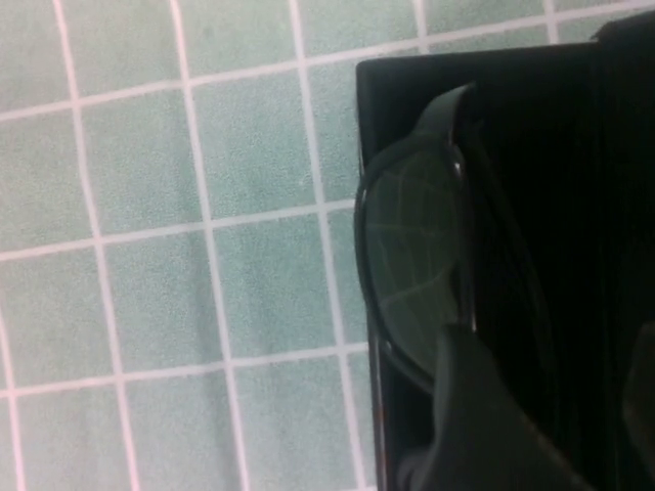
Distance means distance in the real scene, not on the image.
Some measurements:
How far would I have to move to get from the spot at (569, 408) to the spot at (501, 106) in a straight line?
approximately 3.5 in
which is nearer, the spot at (169, 353) or the spot at (385, 368)
the spot at (385, 368)
how far away is the spot at (225, 158) from the spot at (449, 408)
approximately 6.2 in
What's the distance from my viewpoint to the spot at (501, 106)?
approximately 6.9 in
Does the spot at (569, 408) fall at a range of less than 20 in from the camera?
yep
How far into the scene is the spot at (449, 408), counting from the camera?
approximately 2.7 in
Check: the spot at (225, 158) nearer than 4 in to camera?
nope
What is the depth value of the spot at (61, 461)?
approximately 8.7 in
